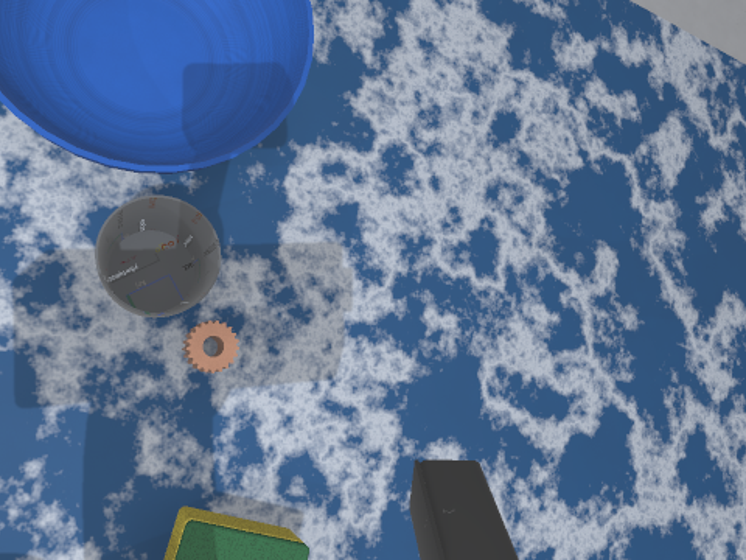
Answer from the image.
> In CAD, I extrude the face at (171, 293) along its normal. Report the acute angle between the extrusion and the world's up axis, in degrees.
0°
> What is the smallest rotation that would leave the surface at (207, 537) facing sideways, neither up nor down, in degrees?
90°
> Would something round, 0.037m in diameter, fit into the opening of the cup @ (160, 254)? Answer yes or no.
yes
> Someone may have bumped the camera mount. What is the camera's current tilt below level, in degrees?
64°
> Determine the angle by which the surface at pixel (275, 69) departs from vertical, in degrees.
34°
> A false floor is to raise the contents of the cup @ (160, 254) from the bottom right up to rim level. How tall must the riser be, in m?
0.056m
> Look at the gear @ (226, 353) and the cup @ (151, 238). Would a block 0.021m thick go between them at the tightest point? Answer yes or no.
no
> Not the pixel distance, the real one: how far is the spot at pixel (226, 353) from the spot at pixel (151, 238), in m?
0.078m
